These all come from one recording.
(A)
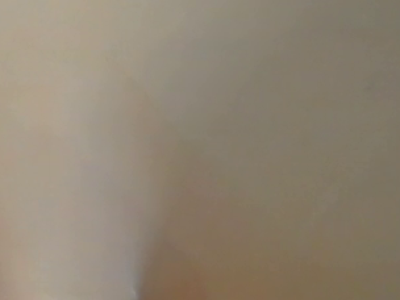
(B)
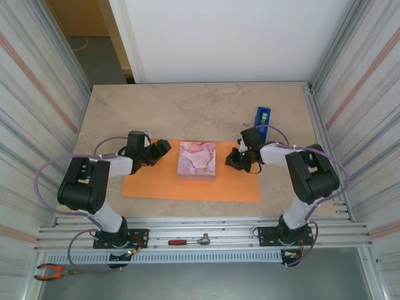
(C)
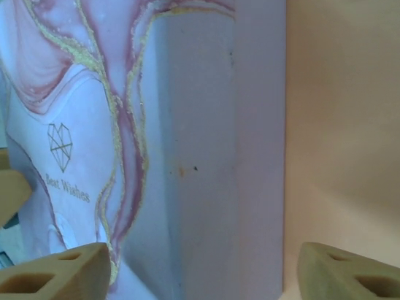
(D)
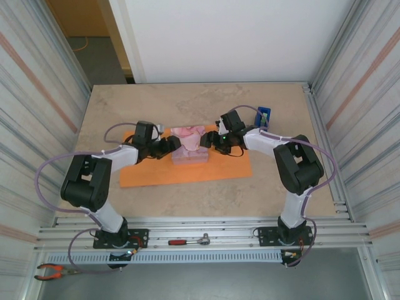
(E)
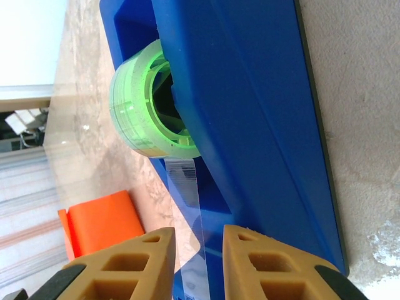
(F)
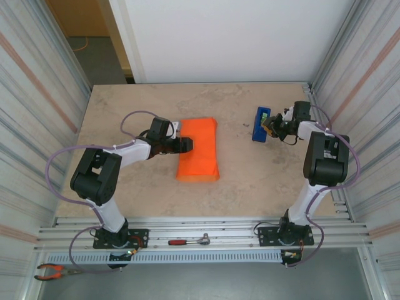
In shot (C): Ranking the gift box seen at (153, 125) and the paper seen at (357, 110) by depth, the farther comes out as the paper.
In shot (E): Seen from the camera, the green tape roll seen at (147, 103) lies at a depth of 8cm.
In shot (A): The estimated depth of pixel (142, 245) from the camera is 9cm.
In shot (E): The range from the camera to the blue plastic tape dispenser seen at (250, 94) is 8cm.
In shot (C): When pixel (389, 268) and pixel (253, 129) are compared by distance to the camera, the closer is pixel (389, 268).
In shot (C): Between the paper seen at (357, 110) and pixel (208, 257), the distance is 7cm.
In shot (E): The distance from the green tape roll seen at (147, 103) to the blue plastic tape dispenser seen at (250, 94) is 3cm.
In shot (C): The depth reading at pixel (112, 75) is 8cm.
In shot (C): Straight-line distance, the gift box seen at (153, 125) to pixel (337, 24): 8cm.
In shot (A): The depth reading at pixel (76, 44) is 8cm.
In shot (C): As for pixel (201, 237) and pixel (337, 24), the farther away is pixel (337, 24).
